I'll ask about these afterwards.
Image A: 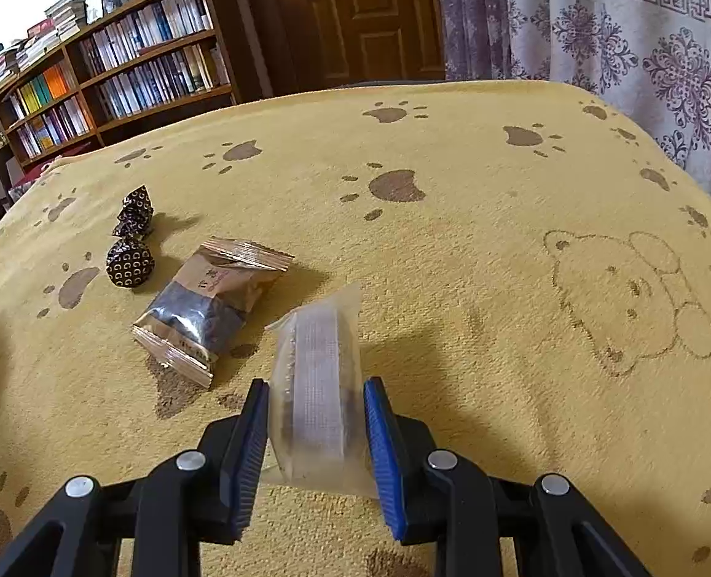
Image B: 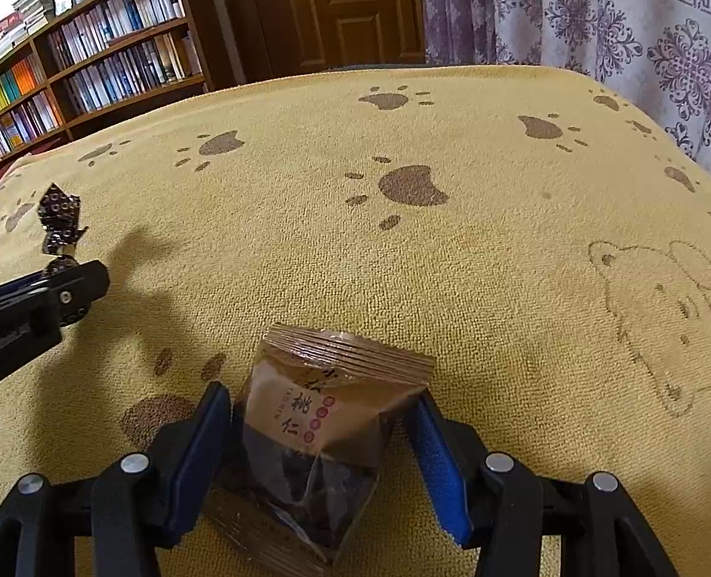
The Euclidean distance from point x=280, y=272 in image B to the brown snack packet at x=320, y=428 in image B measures 9.4 cm.
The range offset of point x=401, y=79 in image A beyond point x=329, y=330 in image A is 133.6 cm.
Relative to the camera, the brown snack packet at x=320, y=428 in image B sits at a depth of 9.8 cm.
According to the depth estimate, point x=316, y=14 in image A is 127.6 cm from the camera.
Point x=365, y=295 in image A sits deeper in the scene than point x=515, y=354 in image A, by 3.5 cm.
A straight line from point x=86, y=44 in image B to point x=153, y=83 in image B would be 41.3 cm long.
